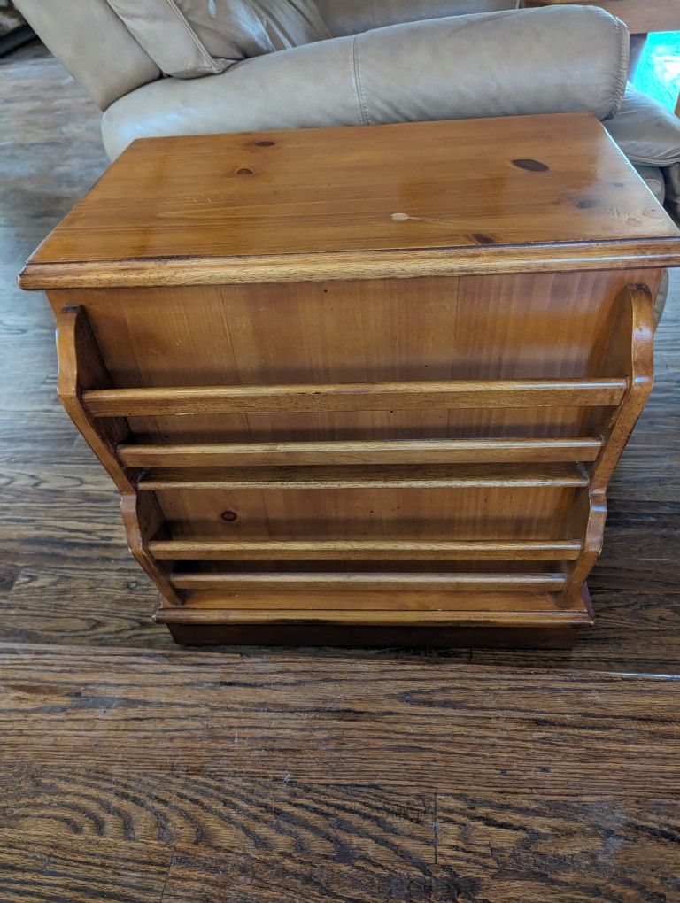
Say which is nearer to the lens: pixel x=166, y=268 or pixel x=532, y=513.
pixel x=166, y=268
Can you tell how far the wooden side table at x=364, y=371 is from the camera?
31.3 inches
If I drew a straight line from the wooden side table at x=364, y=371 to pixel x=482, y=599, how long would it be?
12.6 inches
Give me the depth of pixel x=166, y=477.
34.0 inches
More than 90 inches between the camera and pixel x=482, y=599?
no
